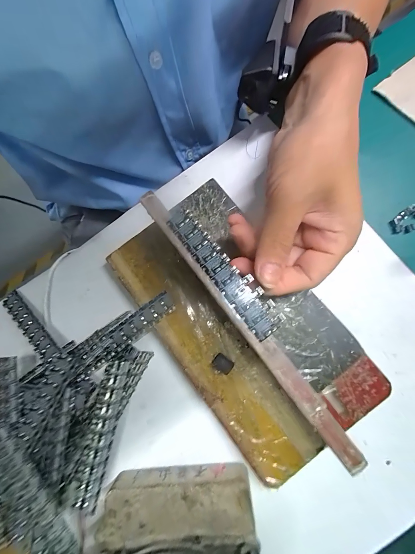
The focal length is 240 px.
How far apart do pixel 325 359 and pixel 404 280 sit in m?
0.103

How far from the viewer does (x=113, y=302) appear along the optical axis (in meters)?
0.228

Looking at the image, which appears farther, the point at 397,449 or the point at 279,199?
the point at 397,449

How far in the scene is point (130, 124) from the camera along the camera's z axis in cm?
23.3

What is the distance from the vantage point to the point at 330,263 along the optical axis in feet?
0.528

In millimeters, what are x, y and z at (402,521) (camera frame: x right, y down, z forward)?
(150, 188, 184)

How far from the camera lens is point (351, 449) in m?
0.144

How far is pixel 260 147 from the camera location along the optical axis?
0.243 meters

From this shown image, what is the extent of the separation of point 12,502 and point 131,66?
0.360 meters

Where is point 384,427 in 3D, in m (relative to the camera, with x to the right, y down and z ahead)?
(0.143, 0.122, 0.193)

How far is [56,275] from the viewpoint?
23.1 centimetres

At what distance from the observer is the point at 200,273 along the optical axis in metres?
0.167

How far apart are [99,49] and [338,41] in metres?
0.172

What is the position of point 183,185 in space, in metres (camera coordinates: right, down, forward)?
(-0.026, -0.096, 0.247)

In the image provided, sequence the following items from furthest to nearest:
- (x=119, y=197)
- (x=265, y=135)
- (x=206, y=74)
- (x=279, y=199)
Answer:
(x=119, y=197)
(x=265, y=135)
(x=206, y=74)
(x=279, y=199)

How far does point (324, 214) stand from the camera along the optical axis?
0.507ft

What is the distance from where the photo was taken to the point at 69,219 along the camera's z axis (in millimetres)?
385

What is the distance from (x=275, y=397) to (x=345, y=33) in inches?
10.69

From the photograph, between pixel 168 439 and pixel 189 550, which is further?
pixel 168 439

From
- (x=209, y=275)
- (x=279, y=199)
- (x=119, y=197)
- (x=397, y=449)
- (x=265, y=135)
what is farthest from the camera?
(x=119, y=197)

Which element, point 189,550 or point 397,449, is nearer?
point 189,550

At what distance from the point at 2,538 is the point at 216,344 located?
222 mm

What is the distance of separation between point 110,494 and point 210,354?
13.1 centimetres
